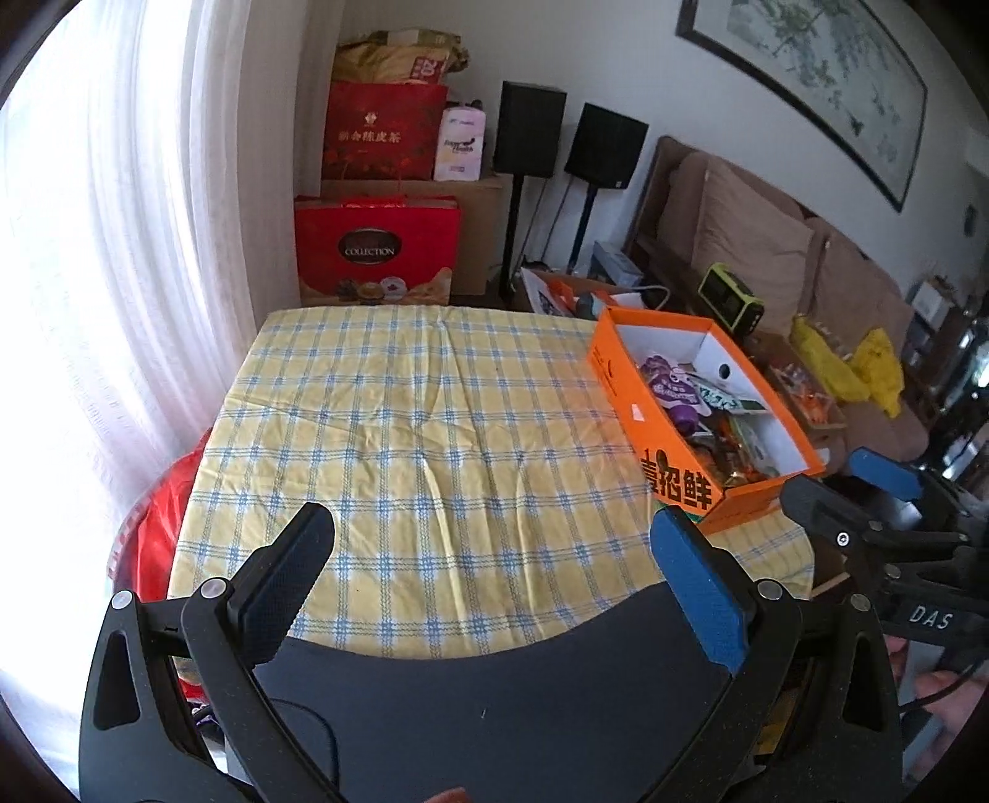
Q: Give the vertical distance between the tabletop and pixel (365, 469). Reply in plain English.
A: Its height is 0.0 centimetres.
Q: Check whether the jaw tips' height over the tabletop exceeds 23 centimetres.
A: no
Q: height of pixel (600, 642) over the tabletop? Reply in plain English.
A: It's 3.6 centimetres up.
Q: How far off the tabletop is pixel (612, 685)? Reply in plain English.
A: Its height is 3.6 centimetres.
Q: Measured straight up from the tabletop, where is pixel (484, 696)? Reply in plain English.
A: Its height is 3.0 centimetres.
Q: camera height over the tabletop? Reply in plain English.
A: The camera is at 25.3 centimetres.
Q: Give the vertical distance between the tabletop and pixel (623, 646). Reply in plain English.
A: Its height is 3.8 centimetres.
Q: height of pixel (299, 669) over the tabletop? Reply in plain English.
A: Its height is 1.6 centimetres.
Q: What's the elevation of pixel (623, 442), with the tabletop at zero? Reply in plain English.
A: It's 0.0 centimetres up.
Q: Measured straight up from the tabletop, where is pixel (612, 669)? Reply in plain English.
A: Its height is 3.7 centimetres.
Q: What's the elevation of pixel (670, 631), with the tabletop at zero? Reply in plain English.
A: Its height is 4.4 centimetres.
